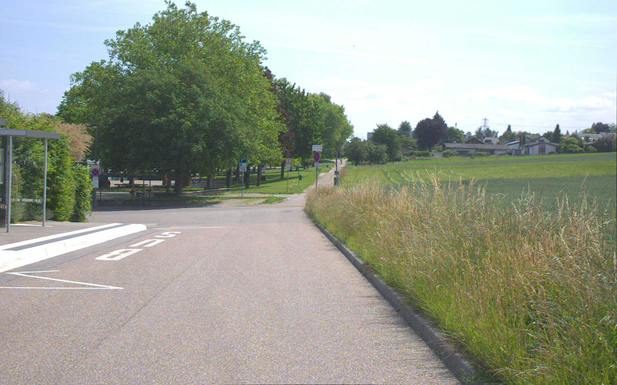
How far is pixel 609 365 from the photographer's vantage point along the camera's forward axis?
5865 mm

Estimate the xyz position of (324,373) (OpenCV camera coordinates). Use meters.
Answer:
(0.14, 1.44, 8.59)

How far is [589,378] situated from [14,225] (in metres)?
25.8

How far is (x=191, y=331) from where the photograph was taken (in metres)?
11.0

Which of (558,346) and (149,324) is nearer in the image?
(558,346)

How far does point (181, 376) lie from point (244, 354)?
1.17 m

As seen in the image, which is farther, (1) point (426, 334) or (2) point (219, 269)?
(2) point (219, 269)

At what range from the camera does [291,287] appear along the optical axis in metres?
15.8

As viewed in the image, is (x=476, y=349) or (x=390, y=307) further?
(x=390, y=307)

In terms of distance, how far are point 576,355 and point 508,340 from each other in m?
1.20

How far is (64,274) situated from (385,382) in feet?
34.5

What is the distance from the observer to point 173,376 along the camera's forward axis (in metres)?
8.52

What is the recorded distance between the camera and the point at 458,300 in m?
9.86

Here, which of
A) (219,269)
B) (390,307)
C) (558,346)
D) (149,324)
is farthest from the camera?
(219,269)

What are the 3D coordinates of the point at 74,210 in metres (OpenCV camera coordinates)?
(-8.36, 0.78, 39.67)

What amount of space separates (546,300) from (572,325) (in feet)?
2.22

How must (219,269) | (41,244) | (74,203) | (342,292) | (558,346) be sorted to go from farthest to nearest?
(74,203) > (41,244) > (219,269) > (342,292) > (558,346)

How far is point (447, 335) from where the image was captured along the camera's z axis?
9523mm

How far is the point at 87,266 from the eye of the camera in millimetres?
19445

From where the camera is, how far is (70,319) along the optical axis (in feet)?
39.1

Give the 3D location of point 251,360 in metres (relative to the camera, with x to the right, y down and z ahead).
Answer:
(-0.46, 1.42, 9.18)

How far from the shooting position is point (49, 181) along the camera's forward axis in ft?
115

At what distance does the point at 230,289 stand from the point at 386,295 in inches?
88.4
